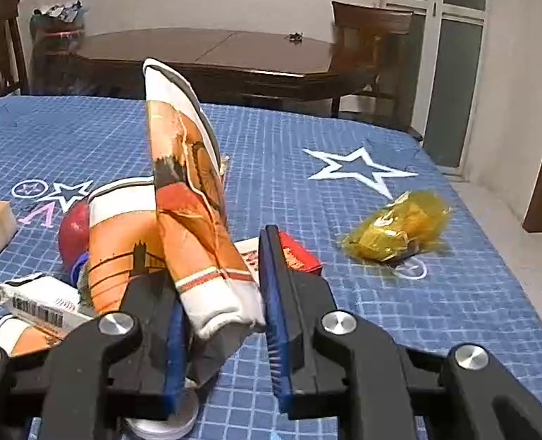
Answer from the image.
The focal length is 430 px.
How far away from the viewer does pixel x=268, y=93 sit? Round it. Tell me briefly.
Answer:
Pixel x=268, y=93 sits 105 centimetres from the camera.
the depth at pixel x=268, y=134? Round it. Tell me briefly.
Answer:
The z-distance from the camera to pixel x=268, y=134 is 61 centimetres.
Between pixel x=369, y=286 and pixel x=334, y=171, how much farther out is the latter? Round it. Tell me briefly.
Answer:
Pixel x=334, y=171 sits deeper in the scene than pixel x=369, y=286, by 19 centimetres.
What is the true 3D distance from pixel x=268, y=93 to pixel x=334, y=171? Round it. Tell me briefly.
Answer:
The estimated distance from pixel x=334, y=171 to pixel x=268, y=93 is 59 centimetres.
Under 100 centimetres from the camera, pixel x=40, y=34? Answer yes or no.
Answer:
No.
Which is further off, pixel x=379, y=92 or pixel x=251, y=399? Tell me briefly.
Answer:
Of pixel x=379, y=92 and pixel x=251, y=399, the camera is farther from pixel x=379, y=92.
